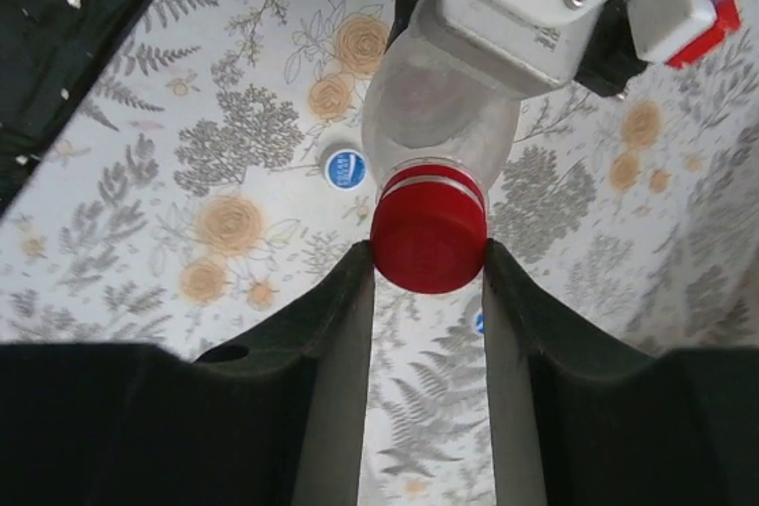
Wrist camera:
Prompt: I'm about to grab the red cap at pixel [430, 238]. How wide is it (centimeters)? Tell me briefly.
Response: Approximately 3.0 centimetres.

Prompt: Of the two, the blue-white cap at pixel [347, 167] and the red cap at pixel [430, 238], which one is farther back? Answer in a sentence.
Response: The blue-white cap is deeper.

